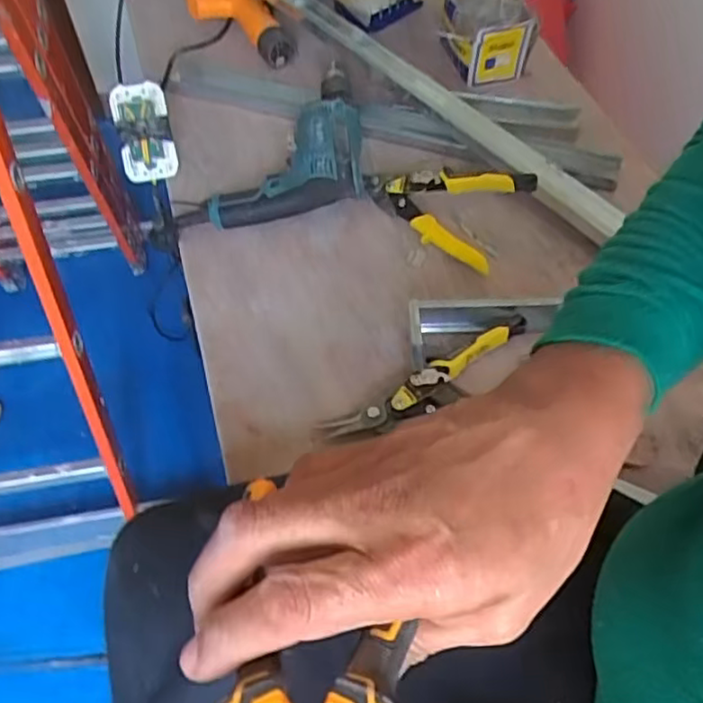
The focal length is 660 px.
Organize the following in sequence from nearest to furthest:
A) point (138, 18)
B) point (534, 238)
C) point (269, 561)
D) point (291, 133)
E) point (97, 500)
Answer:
1. point (269, 561)
2. point (534, 238)
3. point (291, 133)
4. point (138, 18)
5. point (97, 500)

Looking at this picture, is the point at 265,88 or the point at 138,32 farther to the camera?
the point at 138,32

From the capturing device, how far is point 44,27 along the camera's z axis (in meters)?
1.06

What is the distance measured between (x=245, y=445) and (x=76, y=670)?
0.76 m

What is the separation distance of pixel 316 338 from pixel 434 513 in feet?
1.57

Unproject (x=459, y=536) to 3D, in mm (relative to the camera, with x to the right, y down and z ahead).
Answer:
(37, 63, 225)

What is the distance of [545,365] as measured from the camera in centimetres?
29.1

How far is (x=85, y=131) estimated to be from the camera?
4.060ft

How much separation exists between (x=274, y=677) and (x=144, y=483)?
1.16 metres

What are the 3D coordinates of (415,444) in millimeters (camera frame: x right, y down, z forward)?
(25, 37, 261)

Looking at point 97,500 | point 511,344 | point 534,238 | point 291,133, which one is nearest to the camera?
point 511,344

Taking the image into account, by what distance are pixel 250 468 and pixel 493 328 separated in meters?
0.27

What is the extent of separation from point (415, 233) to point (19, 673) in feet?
3.31

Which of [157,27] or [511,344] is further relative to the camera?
[157,27]

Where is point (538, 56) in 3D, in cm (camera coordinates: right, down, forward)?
(25.8, -40.7, 91.8)

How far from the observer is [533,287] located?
29.86 inches

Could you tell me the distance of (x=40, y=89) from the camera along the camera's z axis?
104.5 centimetres

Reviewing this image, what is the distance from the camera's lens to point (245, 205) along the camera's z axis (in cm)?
75.7

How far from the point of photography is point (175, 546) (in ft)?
1.60

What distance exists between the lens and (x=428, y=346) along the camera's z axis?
2.271ft

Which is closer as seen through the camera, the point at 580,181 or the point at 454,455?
the point at 454,455

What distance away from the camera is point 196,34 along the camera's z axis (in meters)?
1.03

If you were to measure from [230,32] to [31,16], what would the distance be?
0.29m
